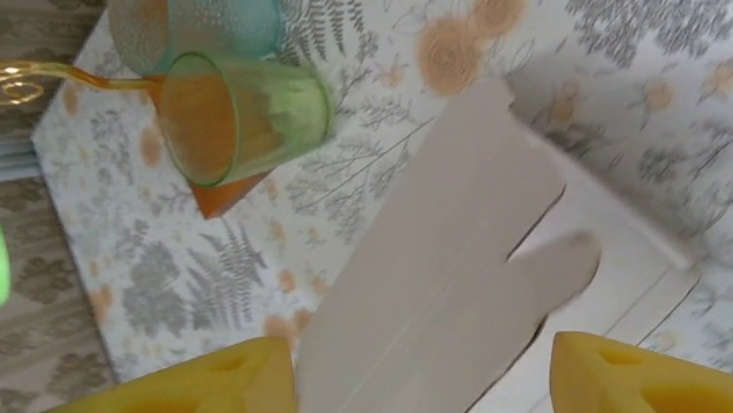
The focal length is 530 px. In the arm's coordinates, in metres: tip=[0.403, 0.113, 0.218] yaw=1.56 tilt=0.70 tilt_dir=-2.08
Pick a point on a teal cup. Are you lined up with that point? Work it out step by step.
Teal cup: pixel (188, 8)
Going straight down, the gripper lands at: (668, 185)
Offset right in the picture ≈ -0.253 m
Offset up in the picture ≈ 0.099 m
Picture right, in the arm's axes = (cos(yaw), sin(yaw)) = (cos(1.56), sin(1.56)) = (0.011, 1.000)
Picture up, in the arm's axes = (-sin(yaw), cos(yaw)) = (-1.000, 0.011)
Move = offset right · picture right + offset up · picture up = -0.253 · (0.011, 1.000) + 0.099 · (-1.000, 0.011) = (-0.102, -0.252) m
Goal = tip + move = (0.403, 0.113) + (-0.102, -0.252) = (0.301, -0.139) m
Distance to move = √((-0.102)² + (-0.252)²) = 0.272 m
Lined up (within 0.02 m)? 0.272 ≥ 0.02, so no
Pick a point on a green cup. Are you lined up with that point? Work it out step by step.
Green cup: pixel (242, 112)
Going straight down, the gripper lands at: (668, 185)
Offset right in the picture ≈ -0.208 m
Offset up in the picture ≈ 0.037 m
Picture right, in the arm's axes = (cos(yaw), sin(yaw)) = (cos(1.56), sin(1.56)) = (0.011, 1.000)
Picture up, in the arm's axes = (-sin(yaw), cos(yaw)) = (-1.000, 0.011)
Move = offset right · picture right + offset up · picture up = -0.208 · (0.011, 1.000) + 0.037 · (-1.000, 0.011) = (-0.039, -0.208) m
Goal = tip + move = (0.403, 0.113) + (-0.039, -0.208) = (0.364, -0.095) m
Distance to move = √((-0.039)² + (-0.208)²) = 0.212 m
Lined up (within 0.02 m)? 0.212 ≥ 0.02, so no
